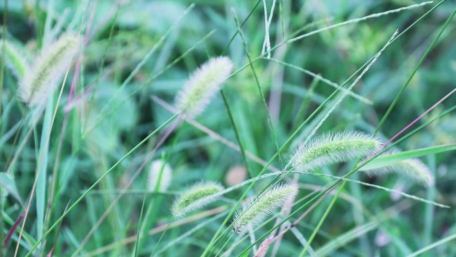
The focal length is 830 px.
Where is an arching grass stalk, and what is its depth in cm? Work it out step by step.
Position in the image: (258, 82)
Edges: (234, 9), (282, 167)
Apparent size = sqrt((282 - 234)**2 + (167 - 9)**2) = 165 px
Real size ~ 9.3 cm
Depth = focal length * real size / apparent size = 830 * 9.3 / 165 = 46.8 cm
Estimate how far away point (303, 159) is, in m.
0.443
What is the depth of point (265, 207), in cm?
43.7
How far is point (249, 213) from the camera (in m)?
0.442
